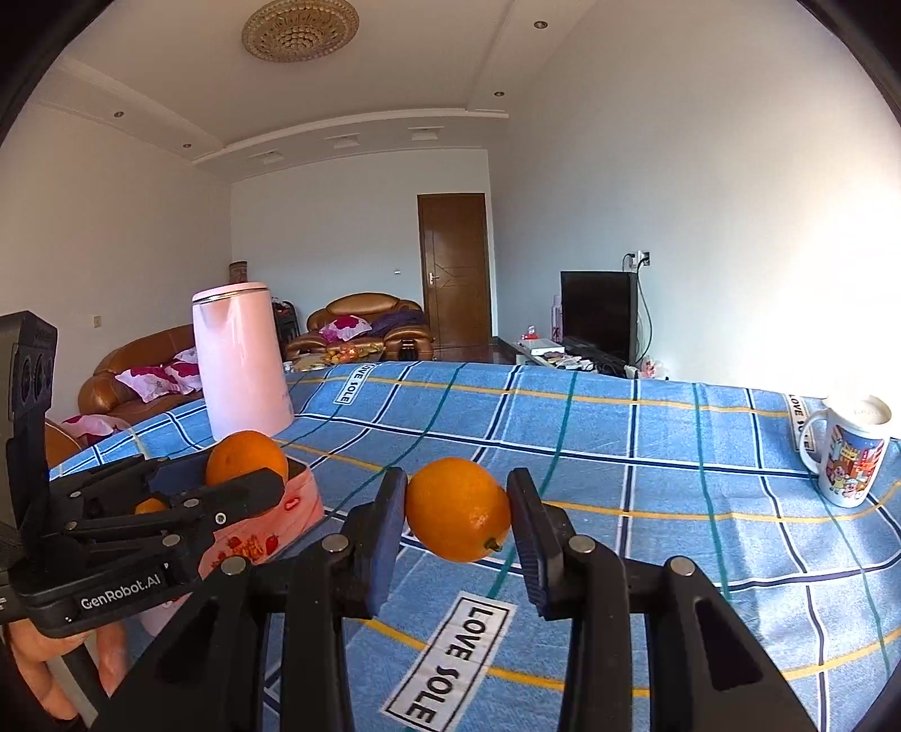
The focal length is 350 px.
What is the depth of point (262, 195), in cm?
358.2
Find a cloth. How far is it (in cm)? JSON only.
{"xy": [348, 326], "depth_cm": 350.5}
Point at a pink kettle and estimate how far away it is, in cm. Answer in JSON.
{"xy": [239, 357], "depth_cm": 39.5}
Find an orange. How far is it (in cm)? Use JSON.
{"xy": [458, 509], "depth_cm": 10.3}
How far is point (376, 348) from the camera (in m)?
3.19
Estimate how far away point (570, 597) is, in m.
0.06
